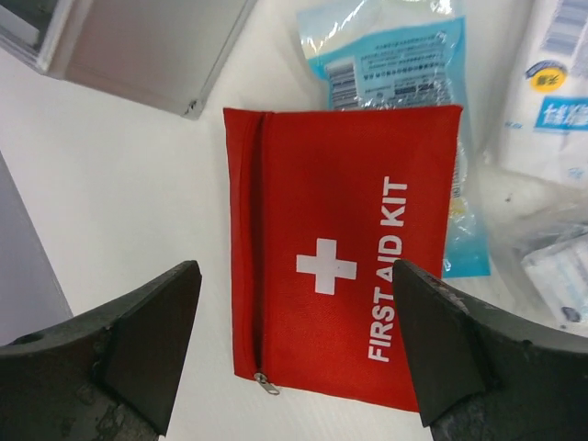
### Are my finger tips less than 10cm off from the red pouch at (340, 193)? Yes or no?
yes

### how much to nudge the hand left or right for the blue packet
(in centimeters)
right 5.2cm

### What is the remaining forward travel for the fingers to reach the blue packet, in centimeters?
12.3cm

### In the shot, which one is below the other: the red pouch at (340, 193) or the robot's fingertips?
the robot's fingertips

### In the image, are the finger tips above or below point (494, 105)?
below

